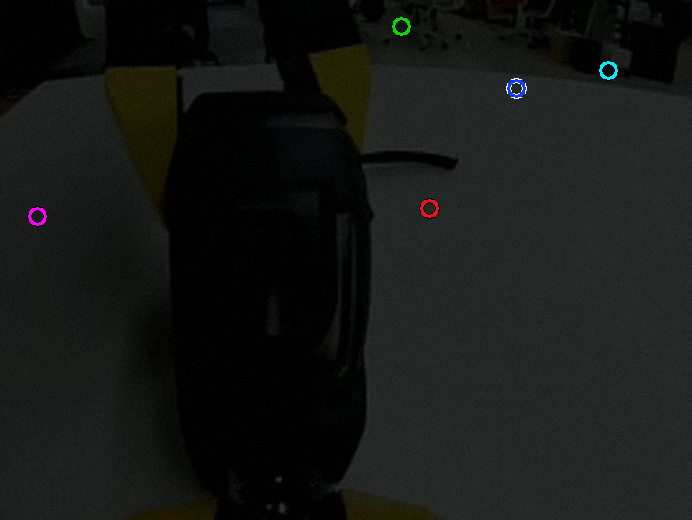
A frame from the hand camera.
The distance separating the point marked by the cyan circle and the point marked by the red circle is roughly 437 centimeters.
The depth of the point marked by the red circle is 27 centimeters.
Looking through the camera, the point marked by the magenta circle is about 24 centimeters away.
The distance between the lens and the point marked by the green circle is 405 centimeters.
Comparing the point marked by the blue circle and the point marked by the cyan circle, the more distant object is the point marked by the cyan circle.
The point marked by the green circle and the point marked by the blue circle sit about 395 centimeters from each other.
